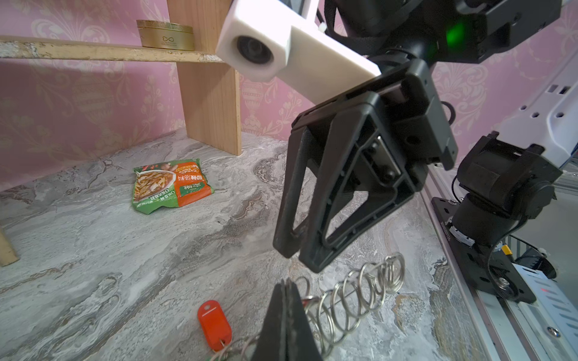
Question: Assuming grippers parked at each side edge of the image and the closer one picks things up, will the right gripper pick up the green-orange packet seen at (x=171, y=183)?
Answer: No

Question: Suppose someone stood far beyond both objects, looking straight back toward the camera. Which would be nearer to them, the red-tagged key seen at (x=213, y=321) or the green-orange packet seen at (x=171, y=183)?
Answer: The green-orange packet

